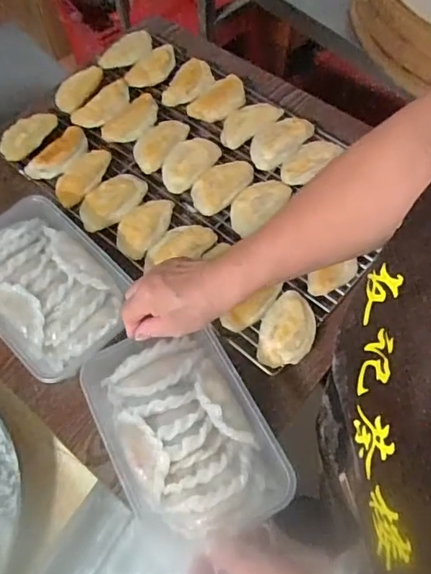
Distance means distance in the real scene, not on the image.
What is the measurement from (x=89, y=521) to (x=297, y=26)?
85.1cm

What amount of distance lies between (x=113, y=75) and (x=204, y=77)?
0.141 metres

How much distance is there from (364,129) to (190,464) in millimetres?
533

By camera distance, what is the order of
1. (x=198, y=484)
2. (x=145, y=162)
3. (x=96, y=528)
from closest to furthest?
(x=198, y=484), (x=96, y=528), (x=145, y=162)

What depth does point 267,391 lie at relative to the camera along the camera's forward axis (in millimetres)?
573

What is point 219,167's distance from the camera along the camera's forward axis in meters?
0.675

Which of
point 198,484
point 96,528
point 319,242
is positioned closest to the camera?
point 319,242

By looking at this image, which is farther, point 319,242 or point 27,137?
point 27,137

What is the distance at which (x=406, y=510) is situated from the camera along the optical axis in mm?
242

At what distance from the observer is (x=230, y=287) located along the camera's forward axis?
1.465 feet

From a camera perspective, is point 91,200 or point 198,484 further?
point 91,200

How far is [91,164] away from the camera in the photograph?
673mm

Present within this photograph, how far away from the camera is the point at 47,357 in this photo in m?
0.553

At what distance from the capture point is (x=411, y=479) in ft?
0.794

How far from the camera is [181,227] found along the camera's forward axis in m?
0.635

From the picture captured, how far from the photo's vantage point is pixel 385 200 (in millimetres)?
391

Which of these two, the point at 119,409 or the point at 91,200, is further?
the point at 91,200

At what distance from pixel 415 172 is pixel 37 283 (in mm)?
406

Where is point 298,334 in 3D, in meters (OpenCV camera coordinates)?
(0.094, 0.054, 0.566)

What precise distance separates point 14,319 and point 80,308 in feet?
0.249

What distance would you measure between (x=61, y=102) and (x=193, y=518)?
59.0 cm

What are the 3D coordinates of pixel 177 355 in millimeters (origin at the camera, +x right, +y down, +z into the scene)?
(-42, 74, 532)

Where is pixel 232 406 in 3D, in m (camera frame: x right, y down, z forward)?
(0.017, 0.123, 0.504)
